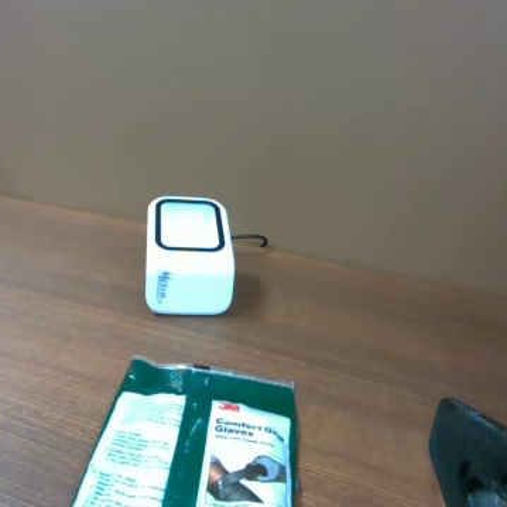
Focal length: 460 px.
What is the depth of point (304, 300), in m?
0.52
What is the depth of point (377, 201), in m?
0.58
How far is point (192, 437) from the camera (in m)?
0.31
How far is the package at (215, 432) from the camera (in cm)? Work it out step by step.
Actual size ≈ 14.0 cm
Edges: (102, 432), (297, 432)
Size in pixels = 297 - 102 = 195 px
Distance = focal length × actual size / size in pixels = 460 × 14.0 / 195 = 33.0 cm
